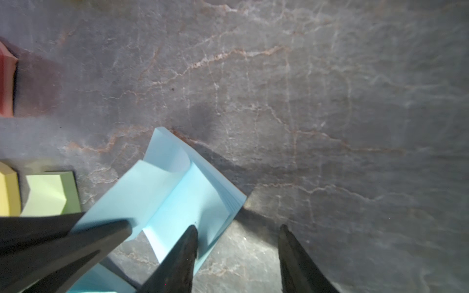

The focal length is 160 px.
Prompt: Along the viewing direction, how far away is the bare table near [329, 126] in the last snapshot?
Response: 8.4 centimetres

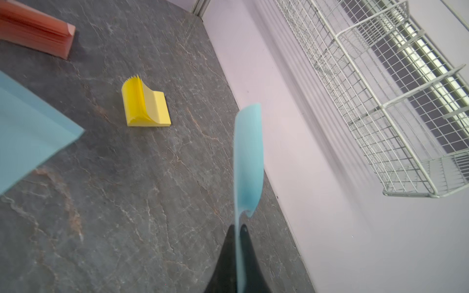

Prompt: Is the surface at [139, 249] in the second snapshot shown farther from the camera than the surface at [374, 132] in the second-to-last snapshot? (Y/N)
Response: Y

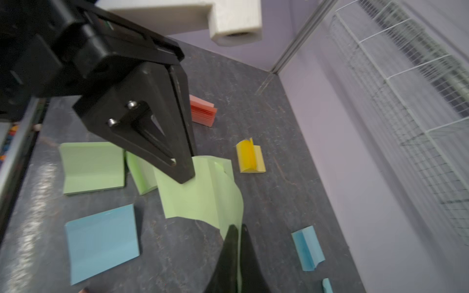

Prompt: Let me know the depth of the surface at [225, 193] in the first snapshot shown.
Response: 10.8 centimetres

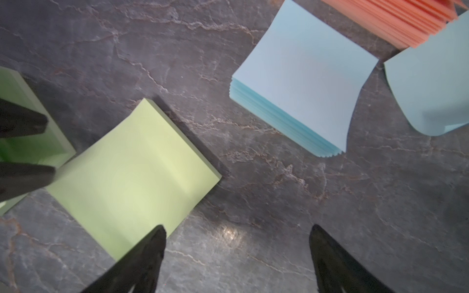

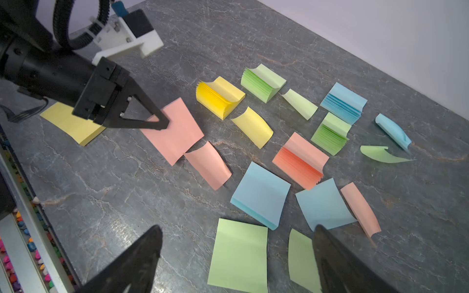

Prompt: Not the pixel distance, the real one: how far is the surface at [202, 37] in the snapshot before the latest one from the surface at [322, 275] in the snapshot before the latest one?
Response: 16.2 centimetres

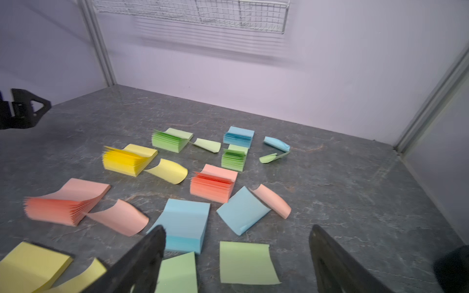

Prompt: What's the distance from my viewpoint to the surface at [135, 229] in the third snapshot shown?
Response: 26.5 centimetres

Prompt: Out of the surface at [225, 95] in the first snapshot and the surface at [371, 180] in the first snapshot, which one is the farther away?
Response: the surface at [225, 95] in the first snapshot

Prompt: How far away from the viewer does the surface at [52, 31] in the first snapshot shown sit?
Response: 16.6 centimetres

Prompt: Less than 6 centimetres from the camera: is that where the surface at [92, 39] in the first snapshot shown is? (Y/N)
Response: N

